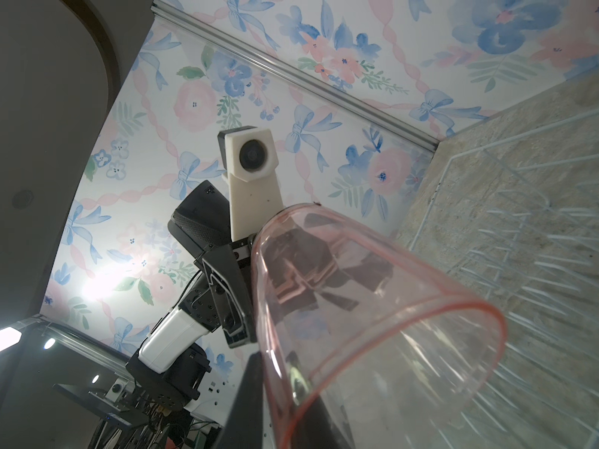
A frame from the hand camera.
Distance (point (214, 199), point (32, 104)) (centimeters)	178.3
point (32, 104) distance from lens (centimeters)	124.1
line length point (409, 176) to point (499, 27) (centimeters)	42.8
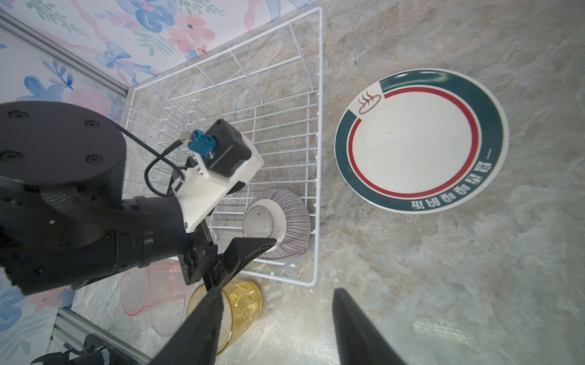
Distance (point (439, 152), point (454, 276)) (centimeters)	13.9
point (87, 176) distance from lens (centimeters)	10.8
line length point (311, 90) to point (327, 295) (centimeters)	33.2
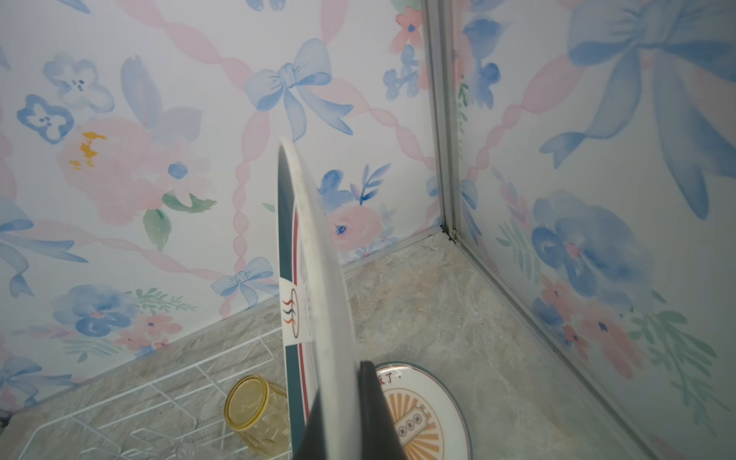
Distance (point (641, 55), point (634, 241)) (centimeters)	15.8
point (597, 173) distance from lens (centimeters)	26.6
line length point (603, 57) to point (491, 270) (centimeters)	40.8
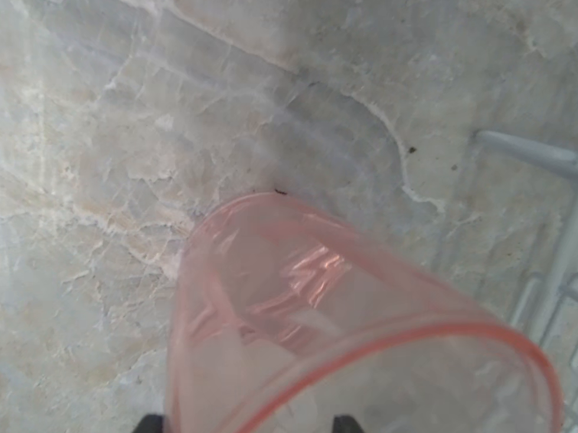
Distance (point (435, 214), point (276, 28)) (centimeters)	10.1
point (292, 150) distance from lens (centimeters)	14.4
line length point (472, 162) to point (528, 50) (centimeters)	4.4
